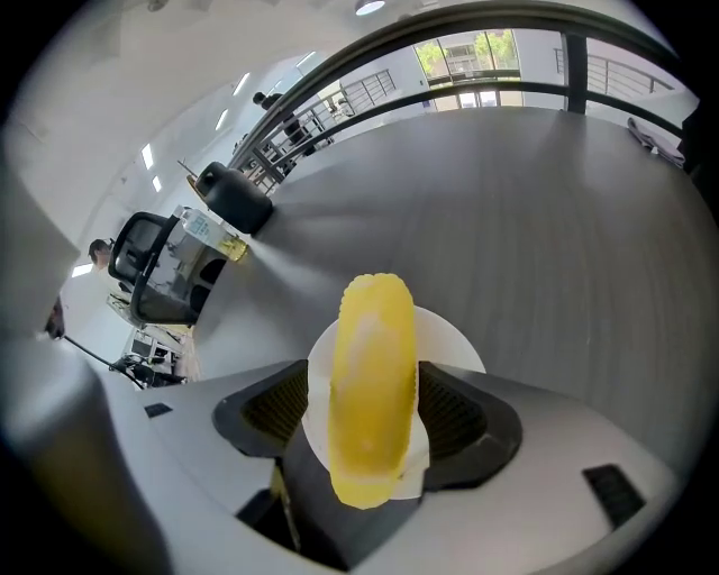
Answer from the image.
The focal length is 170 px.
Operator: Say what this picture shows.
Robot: It shows a wide-angle view of a gripper holding a yellow, corn-shaped object over a dark table in a bright indoor space.
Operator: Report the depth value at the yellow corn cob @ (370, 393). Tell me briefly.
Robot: Roughly 0.070 metres.
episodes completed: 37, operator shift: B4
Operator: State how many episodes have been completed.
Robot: 37 episodes have been completed.
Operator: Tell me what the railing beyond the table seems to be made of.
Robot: It seems to be made of dark-painted metal.
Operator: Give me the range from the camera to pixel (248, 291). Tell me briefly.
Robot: That's 0.269 metres.
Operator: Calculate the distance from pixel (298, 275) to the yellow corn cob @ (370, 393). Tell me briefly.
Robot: My estimate is 0.185 metres.
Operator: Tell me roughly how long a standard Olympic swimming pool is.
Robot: A standard Olympic swimming pool is 50 metres long.
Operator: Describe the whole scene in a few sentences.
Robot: A gripper with dark pads holds a yellow, corn-like object above a round white item on a dark grey tabletop. A bottle with yellowish liquid and a dark rounded container stand near the table's left edge. Beyond the table are a mesh-backed office chair, people, metal railings and bright windows in a white-walled room.
